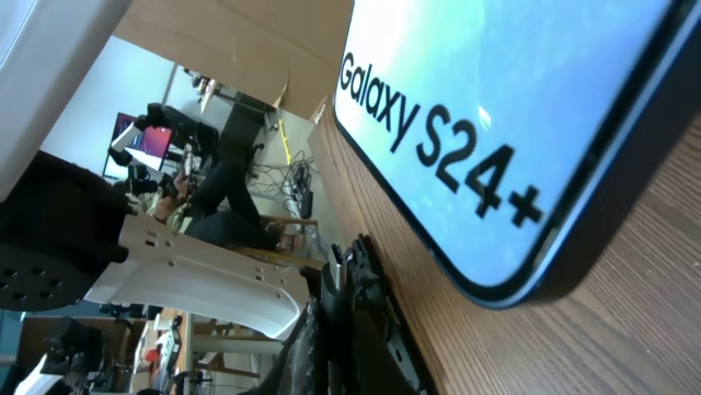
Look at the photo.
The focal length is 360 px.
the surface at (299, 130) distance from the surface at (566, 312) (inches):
119.8
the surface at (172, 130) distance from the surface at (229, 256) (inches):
110.3
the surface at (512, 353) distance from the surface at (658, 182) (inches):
7.9
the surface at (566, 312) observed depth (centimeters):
31.9
